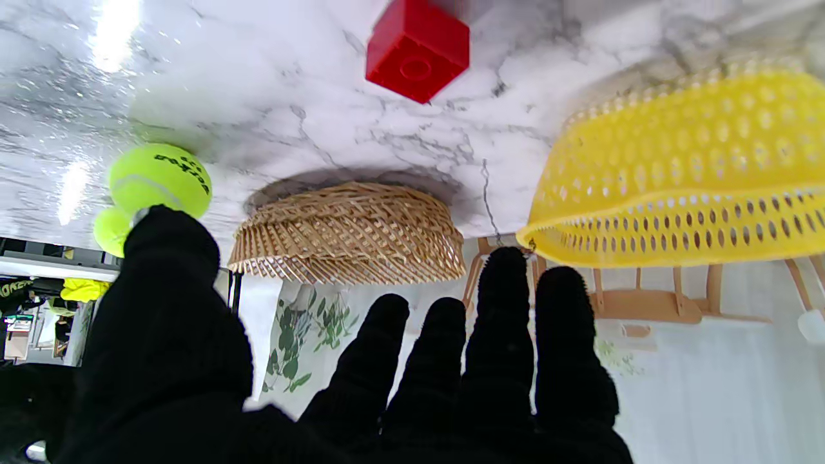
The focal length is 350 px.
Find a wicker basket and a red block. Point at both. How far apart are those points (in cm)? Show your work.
Wicker basket: at (348, 234), depth ≈ 28.9 cm
Red block: at (419, 42), depth ≈ 12.7 cm
Difference in the image plane ≈ 8.2 cm
Depth difference = 28.9 - 12.7 = 16.2 cm
Total distance = sqrt(difference in the image plane^2 + depth difference^2) = sqrt(8.2^2 + 16.2^2) = 18.2 cm
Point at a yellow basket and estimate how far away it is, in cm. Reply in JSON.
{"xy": [683, 181], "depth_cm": 14.0}
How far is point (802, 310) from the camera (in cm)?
52.5
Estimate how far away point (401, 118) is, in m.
0.218
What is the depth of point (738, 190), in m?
0.130
